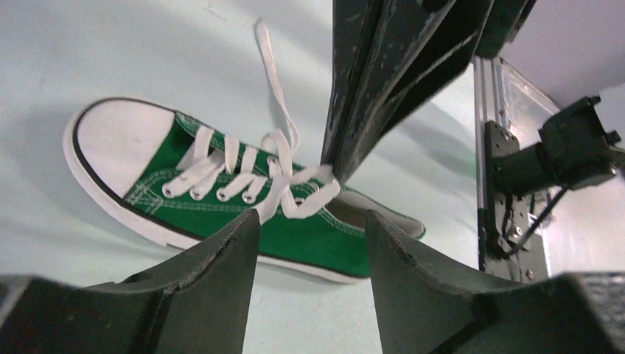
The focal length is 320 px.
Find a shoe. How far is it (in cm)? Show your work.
Location: (172, 176)
Opposite edges: (64, 134), (370, 199)
Size in the image = √((370 - 64)² + (199 - 134)²) = 313 px
Physical size ≈ 21.1 cm
Distance from the camera = focal length × physical size / size in the image = 320 × 21.1 / 313 = 21.6 cm
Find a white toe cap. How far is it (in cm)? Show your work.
Location: (124, 125)
Opposite edges: (93, 170), (139, 101)
Size in the image = √((139 - 93)² + (170 - 101)²) = 83 px
Physical size ≈ 5.5 cm
Distance from the camera = focal length × physical size / size in the image = 320 × 5.5 / 83 = 21.2 cm
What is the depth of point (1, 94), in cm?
21.7
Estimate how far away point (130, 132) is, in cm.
20.5
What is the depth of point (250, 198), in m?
0.220
